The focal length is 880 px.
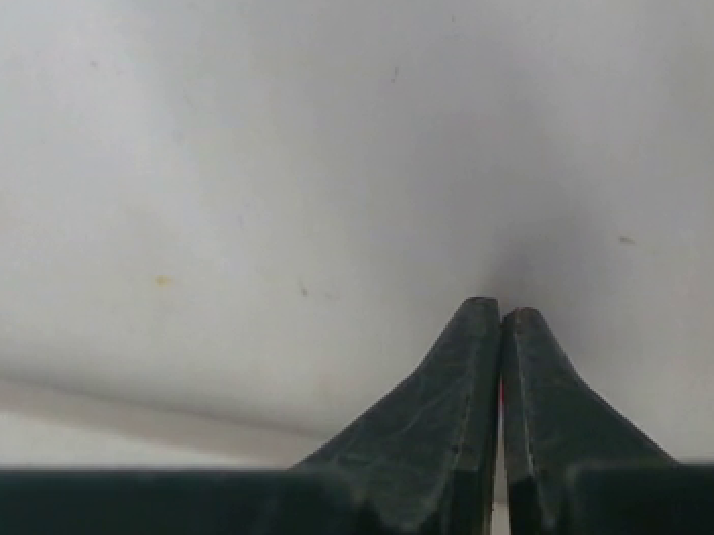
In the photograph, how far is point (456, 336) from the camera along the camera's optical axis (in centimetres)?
12.6

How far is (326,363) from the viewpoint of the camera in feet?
0.547

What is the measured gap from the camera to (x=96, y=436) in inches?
6.87

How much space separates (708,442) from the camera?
14.9 cm

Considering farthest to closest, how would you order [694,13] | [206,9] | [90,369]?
1. [90,369]
2. [206,9]
3. [694,13]

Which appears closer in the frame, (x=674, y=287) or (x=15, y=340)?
(x=674, y=287)

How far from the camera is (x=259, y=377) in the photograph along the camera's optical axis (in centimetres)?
17.1

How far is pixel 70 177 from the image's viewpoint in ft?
0.568

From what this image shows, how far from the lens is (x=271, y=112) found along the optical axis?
6.29 inches

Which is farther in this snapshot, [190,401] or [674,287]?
[190,401]

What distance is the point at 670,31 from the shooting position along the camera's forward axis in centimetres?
13.7

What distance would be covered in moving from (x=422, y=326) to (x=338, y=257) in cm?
2.0

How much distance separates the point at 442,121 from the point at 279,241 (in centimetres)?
3.7

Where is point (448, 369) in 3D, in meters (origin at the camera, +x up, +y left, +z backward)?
(-0.013, -0.012, -0.110)

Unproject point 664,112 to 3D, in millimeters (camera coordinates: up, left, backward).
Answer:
(26, -51, -140)

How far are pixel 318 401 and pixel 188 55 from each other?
67mm

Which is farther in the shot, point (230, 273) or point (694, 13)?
point (230, 273)

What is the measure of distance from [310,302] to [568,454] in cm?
8.8

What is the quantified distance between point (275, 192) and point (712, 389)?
85 millimetres

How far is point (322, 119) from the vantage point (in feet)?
0.516

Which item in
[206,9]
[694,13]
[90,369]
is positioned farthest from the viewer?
[90,369]

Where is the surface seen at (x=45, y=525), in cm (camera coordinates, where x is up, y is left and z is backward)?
(-0.9, 1.1, -3.5)
